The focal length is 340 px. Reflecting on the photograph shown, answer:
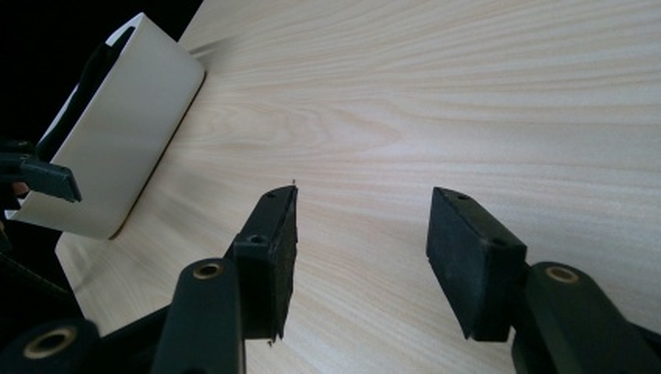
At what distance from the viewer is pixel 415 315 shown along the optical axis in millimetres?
147

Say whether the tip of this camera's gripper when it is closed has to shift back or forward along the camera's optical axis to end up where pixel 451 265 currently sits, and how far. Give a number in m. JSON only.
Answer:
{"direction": "back", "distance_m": 0.025}

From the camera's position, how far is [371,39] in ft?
0.84

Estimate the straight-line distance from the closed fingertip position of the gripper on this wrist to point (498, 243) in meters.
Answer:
0.05

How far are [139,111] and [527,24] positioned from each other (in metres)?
0.39

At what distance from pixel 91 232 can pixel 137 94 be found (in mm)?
169

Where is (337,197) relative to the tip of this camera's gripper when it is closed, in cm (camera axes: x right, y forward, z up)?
(-0.4, 9.6, 0.0)

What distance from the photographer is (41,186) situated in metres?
0.24

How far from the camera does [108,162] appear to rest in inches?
14.87

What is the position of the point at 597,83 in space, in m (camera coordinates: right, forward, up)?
(0.113, 0.142, 0.044)

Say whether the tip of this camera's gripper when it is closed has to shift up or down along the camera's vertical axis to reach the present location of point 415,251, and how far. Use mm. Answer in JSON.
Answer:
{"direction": "down", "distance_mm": 24}

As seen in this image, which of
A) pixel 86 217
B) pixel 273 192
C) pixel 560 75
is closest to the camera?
pixel 273 192

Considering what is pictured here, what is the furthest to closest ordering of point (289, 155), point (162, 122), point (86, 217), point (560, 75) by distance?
1. point (162, 122)
2. point (86, 217)
3. point (289, 155)
4. point (560, 75)

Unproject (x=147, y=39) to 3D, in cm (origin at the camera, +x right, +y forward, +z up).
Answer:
(-21.1, 38.9, 17.0)

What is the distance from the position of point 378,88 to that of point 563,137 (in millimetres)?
119

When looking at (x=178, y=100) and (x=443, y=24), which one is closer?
(x=443, y=24)

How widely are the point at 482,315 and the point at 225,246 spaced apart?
0.720 feet

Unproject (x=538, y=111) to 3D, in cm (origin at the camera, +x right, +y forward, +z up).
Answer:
(9.5, 15.3, 3.4)

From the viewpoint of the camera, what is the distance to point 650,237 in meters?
0.11

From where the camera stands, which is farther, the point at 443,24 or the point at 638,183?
the point at 443,24

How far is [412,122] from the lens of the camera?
196 millimetres

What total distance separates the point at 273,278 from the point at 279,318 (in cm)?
1.3

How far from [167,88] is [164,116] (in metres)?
0.04

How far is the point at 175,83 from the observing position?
421mm

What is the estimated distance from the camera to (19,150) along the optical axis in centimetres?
25.6

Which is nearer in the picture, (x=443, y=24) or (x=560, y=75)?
(x=560, y=75)

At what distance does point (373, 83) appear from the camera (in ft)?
0.77
